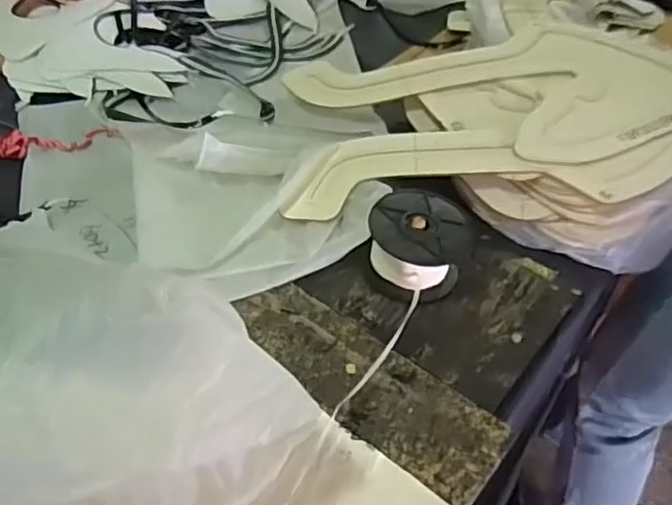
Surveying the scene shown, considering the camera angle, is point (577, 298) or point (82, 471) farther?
point (577, 298)

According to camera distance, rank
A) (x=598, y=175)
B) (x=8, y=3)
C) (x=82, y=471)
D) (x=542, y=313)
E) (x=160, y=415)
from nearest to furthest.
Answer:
(x=82, y=471) < (x=160, y=415) < (x=542, y=313) < (x=598, y=175) < (x=8, y=3)

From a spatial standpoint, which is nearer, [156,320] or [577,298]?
[156,320]

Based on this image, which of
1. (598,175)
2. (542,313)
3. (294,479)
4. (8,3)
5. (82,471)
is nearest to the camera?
(82,471)

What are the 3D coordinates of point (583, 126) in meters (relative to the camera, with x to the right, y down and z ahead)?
(0.250, -0.127, 0.705)

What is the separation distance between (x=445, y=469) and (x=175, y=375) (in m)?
0.241

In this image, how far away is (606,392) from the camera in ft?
3.015

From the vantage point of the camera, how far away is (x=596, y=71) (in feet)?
2.496

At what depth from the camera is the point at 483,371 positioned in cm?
56.4

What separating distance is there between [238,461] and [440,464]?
0.176m

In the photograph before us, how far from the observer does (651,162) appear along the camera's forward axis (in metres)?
0.685

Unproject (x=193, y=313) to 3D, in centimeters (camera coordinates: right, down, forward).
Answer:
(-9.8, 4.2, 39.8)

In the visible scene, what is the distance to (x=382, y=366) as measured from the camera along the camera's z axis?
543mm

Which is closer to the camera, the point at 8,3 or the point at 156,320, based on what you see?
the point at 156,320

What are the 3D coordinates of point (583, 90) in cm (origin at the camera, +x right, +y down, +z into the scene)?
(26.0, -17.2, 74.0)

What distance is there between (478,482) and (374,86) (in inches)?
19.09

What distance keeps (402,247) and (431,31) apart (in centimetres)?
51.9

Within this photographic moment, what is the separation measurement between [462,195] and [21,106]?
0.563m

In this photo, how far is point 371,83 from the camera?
780 millimetres

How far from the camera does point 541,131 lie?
2.287 feet

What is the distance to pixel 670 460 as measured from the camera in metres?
1.389

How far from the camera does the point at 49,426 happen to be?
325 millimetres

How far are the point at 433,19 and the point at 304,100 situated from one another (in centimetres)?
31.2
